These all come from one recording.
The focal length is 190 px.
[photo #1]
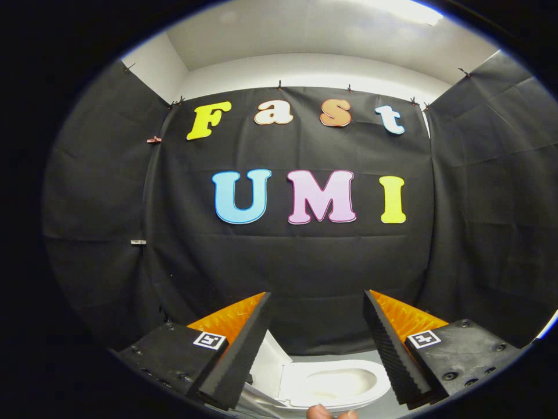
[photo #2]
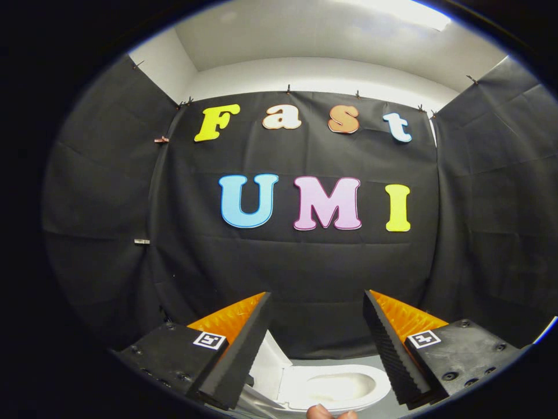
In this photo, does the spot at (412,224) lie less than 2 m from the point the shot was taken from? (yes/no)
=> Yes.
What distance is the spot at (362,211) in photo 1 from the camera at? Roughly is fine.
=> 0.99 m, roughly.
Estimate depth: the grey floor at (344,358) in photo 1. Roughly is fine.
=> I'd say 0.90 m.
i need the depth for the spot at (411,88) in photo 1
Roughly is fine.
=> I'd estimate 1.13 m.
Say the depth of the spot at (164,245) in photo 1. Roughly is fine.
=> Roughly 1.05 m from the viewpoint.
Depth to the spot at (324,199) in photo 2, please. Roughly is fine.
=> 1.03 m, roughly.
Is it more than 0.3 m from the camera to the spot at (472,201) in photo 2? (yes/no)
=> Yes.
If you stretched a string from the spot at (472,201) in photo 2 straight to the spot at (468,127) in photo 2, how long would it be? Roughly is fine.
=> Around 0.60 m.
